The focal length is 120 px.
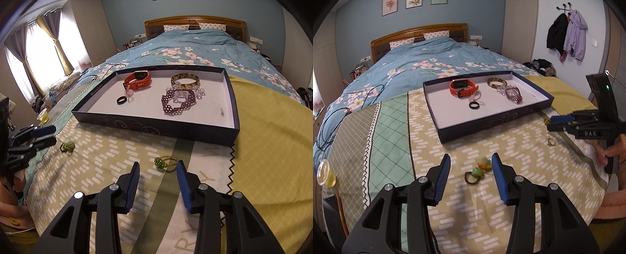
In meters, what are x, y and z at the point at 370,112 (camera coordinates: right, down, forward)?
(-0.266, -0.036, 0.236)

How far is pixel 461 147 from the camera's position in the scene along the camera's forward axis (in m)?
0.181

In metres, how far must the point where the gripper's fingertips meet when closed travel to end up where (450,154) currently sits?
0.051

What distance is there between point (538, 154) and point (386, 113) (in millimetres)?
328

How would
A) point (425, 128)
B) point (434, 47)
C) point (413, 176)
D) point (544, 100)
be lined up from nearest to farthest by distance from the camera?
1. point (413, 176)
2. point (425, 128)
3. point (544, 100)
4. point (434, 47)

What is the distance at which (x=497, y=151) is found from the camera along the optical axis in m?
0.178

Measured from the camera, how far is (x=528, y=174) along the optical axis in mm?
148

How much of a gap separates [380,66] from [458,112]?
128.4cm

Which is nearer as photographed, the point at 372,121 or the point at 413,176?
the point at 413,176

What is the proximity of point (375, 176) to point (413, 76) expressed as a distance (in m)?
0.500

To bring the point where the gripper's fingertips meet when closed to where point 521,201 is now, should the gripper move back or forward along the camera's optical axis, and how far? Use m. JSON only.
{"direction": "back", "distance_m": 0.076}

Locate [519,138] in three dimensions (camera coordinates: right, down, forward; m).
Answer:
(0.084, 0.021, 0.198)

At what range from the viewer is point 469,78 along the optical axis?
1.077 ft

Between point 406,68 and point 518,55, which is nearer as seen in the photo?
point 406,68

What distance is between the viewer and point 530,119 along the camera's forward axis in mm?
234

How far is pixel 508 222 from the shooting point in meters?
0.101

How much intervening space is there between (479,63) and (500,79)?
613 millimetres

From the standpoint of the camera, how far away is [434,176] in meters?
0.082

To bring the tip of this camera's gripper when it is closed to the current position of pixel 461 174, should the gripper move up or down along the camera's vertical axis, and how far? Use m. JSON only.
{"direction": "down", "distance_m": 0.029}

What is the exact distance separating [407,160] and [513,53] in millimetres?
2565

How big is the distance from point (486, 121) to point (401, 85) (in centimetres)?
44.0

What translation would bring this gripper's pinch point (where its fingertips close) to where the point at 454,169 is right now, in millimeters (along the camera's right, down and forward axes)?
(-23, 24, 23)

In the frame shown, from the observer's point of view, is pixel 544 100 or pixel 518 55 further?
pixel 518 55

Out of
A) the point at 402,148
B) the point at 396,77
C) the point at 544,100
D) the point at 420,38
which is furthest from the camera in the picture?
the point at 420,38

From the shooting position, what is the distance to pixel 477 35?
1912 millimetres

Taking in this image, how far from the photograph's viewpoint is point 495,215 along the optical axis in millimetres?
109

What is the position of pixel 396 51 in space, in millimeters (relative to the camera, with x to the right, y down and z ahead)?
(-1097, -1103, 1269)
